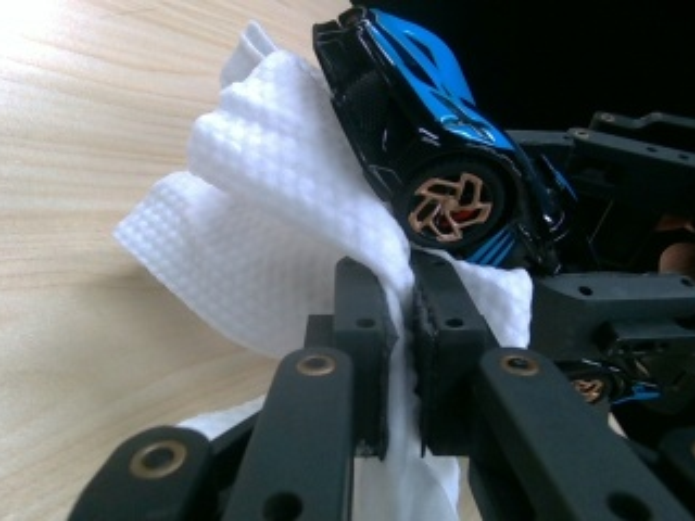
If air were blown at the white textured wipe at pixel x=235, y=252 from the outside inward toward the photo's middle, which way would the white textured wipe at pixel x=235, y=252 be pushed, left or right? right
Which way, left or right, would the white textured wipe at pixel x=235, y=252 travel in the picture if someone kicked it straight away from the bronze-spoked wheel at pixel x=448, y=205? left
